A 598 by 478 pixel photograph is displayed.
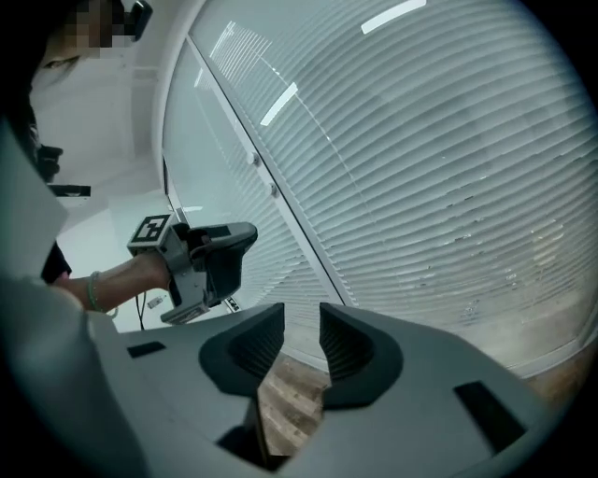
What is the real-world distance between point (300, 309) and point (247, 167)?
0.552m

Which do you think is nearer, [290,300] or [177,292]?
[177,292]

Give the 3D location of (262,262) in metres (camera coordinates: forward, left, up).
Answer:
(0.555, 0.154, -0.105)

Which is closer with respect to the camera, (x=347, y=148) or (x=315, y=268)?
(x=347, y=148)

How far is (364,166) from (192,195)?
989 millimetres

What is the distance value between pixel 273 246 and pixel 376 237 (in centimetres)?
31.7

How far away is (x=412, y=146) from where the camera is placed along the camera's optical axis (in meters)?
0.157

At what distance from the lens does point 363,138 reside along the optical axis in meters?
0.198

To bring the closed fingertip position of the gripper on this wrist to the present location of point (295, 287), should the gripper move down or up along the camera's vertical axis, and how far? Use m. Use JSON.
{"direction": "down", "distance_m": 0.127}

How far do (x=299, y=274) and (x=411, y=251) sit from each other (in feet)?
1.050

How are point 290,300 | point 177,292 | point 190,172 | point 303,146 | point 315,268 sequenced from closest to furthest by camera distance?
point 177,292 → point 303,146 → point 315,268 → point 290,300 → point 190,172

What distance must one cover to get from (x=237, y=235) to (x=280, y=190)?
188 mm

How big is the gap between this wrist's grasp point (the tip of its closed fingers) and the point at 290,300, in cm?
49.4

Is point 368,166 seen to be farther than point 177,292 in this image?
Yes

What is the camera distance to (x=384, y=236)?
247 mm

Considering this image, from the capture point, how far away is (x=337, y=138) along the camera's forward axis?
224 mm

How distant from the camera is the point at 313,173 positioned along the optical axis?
0.285 meters

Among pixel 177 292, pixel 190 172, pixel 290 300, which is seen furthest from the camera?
pixel 190 172

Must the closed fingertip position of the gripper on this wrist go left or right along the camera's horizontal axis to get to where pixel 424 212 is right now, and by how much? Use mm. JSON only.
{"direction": "right", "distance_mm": 210}

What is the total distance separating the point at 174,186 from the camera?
106.2 centimetres

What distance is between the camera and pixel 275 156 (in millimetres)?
320

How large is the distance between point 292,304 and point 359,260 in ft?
1.257

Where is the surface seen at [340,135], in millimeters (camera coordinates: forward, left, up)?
(218, -73, 183)

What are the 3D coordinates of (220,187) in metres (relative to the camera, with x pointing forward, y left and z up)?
(0.521, 0.330, 0.206)

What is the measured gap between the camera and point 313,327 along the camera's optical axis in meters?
0.548

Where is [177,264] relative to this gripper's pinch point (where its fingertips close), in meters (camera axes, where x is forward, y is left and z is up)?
(0.035, 0.145, 0.018)

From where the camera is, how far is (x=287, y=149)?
294 millimetres
